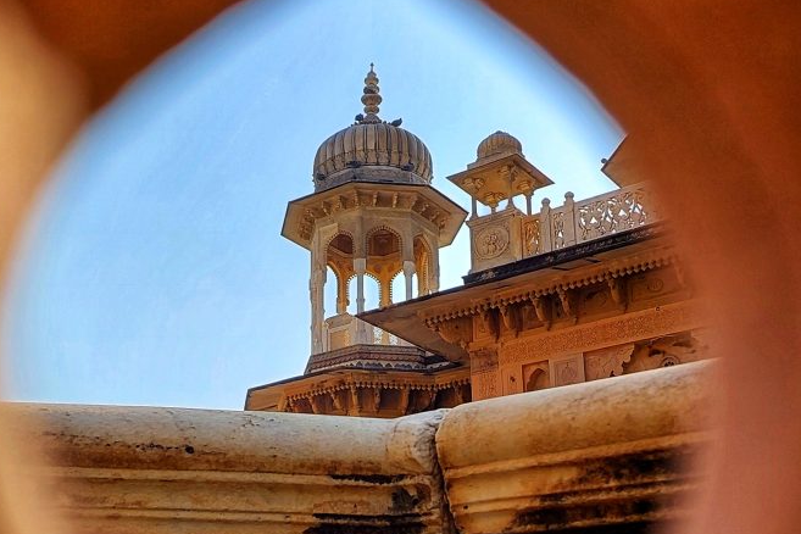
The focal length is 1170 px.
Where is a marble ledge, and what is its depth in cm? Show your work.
Location: (376, 469)
Endpoints: (46, 484), (705, 444)
Size in pixels = √((705 − 46)² + (484 − 444)²) = 660 px
Actual size ≈ 126.3 cm
Depth = focal length × actual size ÷ size in pixels = 1170 × 126.3 ÷ 660 = 223.9 cm
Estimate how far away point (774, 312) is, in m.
1.793
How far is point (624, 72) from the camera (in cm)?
187.9
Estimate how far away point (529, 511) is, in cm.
223.9
